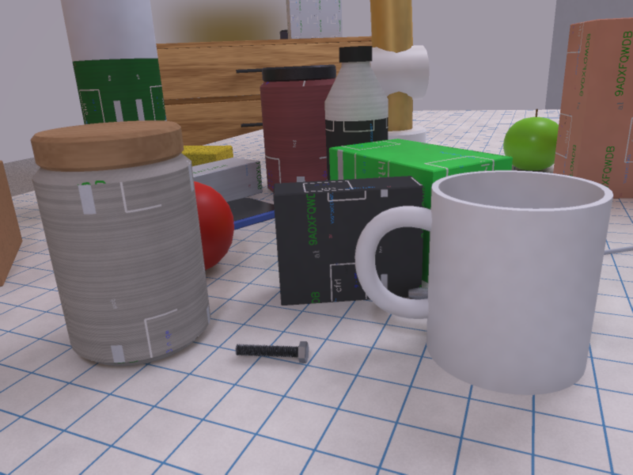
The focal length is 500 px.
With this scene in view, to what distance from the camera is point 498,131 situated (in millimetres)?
989

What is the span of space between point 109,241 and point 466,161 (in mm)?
225

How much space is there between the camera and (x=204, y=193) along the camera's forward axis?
0.34m

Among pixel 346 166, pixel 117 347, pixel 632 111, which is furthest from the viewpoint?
pixel 632 111

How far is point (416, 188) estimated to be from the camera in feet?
0.95

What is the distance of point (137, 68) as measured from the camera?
51.6cm

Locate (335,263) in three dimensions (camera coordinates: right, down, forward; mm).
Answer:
(11, 16, 301)

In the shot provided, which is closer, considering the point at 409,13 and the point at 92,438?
the point at 92,438

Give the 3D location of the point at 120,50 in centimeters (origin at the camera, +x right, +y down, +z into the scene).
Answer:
(-19.9, -19.0, 50.3)

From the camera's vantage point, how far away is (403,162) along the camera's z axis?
1.090ft

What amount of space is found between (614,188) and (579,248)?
36.4 centimetres

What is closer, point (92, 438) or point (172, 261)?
point (92, 438)

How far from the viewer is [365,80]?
17.30 inches

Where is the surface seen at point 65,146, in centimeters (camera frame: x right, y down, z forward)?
(-10.8, -3.9, 21.3)

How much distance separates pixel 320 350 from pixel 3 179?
1.077 ft

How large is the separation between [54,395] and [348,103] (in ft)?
1.05

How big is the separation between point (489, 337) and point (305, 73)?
1.243 feet

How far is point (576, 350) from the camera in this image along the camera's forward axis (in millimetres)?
216

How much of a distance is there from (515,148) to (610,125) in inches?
5.64

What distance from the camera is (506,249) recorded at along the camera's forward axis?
0.652 ft

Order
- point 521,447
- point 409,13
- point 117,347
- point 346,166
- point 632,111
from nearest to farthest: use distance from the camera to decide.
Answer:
point 521,447 < point 117,347 < point 346,166 < point 632,111 < point 409,13

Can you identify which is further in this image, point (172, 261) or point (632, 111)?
point (632, 111)

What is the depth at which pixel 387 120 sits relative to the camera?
0.46 m
